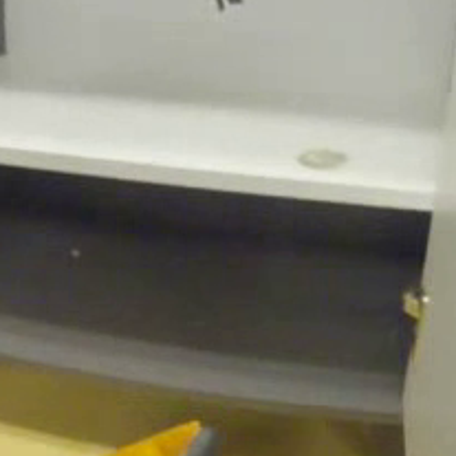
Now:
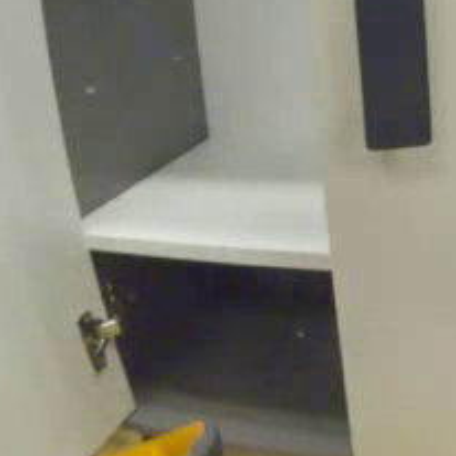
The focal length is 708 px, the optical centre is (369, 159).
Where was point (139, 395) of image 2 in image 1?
out of view
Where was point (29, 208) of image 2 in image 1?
out of view
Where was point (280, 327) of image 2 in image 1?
[56, 240]
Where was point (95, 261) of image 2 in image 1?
out of view
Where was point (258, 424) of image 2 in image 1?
[30, 337]
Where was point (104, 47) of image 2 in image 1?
out of view
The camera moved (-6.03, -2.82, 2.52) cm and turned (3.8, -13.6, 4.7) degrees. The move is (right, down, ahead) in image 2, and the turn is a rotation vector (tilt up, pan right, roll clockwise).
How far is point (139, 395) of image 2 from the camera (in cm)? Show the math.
Same point in image 1: out of view, so can't triangulate
Depth by eye ≈ 59.5 cm
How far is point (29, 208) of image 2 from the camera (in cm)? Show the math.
Same point in image 1: out of view, so can't triangulate
Depth by eye ≈ 45.9 cm
